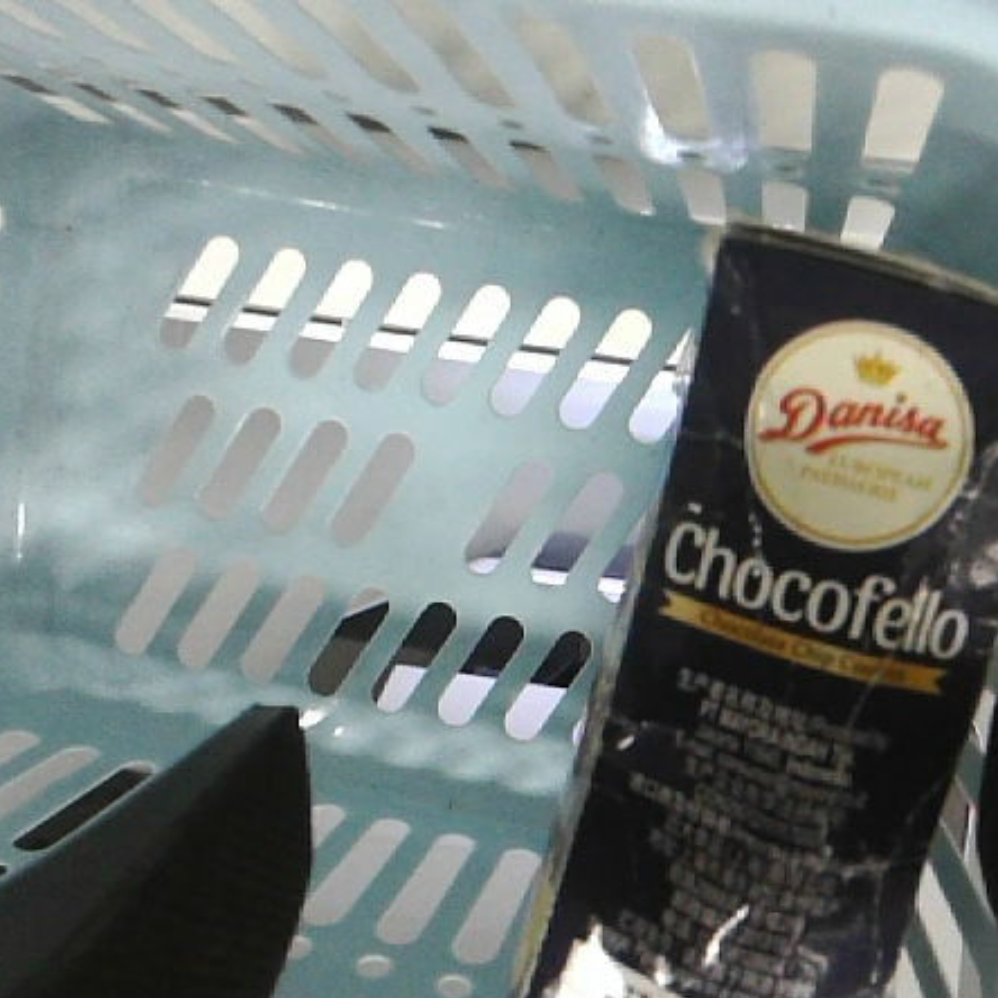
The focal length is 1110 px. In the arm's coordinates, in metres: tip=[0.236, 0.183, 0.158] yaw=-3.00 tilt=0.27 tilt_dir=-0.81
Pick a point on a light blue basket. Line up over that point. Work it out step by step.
Light blue basket: at (178, 477)
Going straight down, the gripper lands at: (641, 780)
Offset right in the picture ≈ -0.150 m
Offset up in the picture ≈ 0.007 m
Picture right, in the arm's axes = (cos(yaw), sin(yaw)) = (cos(-3.00), sin(-3.00)) = (-0.990, -0.141)
Picture up, in the arm's axes = (-sin(yaw), cos(yaw)) = (0.141, -0.990)
Move = offset right × picture right + offset up × picture up = -0.150 × (-0.990, -0.141) + 0.007 × (0.141, -0.990) = (0.149, 0.014) m
New position = tip + move = (0.236, 0.183) + (0.149, 0.014) = (0.385, 0.197) m
Distance to move = √(0.149² + 0.014²) = 0.150 m
Lined up before moving (within 0.02 m)? 0.150 ≥ 0.02, so no
